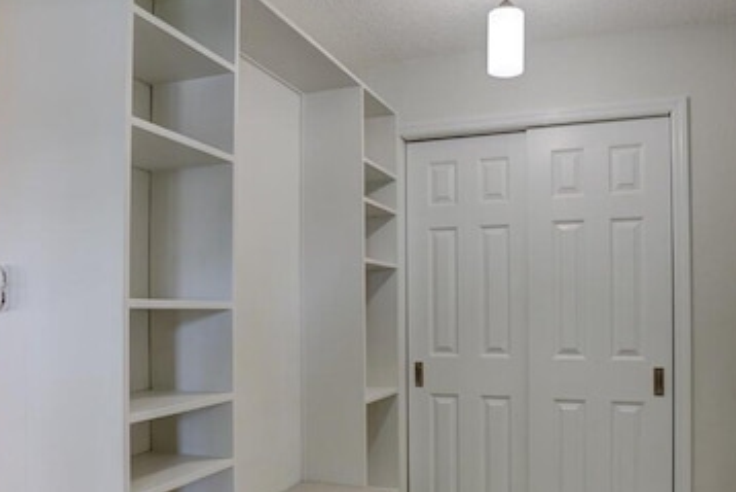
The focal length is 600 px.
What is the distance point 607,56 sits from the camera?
267 cm

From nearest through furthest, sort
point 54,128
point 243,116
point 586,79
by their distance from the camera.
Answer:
point 54,128
point 243,116
point 586,79

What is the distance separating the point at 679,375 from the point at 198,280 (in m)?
1.97

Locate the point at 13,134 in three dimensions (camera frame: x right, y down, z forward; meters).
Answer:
(-0.84, -0.26, 1.57)

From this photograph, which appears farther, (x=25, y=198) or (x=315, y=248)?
(x=315, y=248)

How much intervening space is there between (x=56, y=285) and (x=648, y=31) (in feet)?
8.15

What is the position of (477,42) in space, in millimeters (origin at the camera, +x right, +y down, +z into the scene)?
(529, -943, 2849)

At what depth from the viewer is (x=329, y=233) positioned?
2.56 m

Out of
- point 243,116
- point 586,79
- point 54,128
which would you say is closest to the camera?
point 54,128

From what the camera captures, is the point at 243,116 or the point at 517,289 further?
the point at 517,289

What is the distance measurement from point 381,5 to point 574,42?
0.91 metres

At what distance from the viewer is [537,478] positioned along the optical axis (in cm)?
263

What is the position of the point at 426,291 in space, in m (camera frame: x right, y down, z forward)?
(0.30, 0.23, 2.96)

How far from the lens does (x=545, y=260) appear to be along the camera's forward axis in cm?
269

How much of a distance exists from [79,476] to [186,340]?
492 mm

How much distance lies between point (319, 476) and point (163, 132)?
159 cm

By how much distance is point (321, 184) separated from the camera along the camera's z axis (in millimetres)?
2598

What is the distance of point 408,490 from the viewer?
2.92 m

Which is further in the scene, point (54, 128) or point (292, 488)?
point (292, 488)

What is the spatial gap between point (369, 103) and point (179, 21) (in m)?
1.10

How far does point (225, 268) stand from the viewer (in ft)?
5.70

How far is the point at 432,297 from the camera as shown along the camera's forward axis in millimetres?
2954

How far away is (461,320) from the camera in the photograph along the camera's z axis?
288 cm
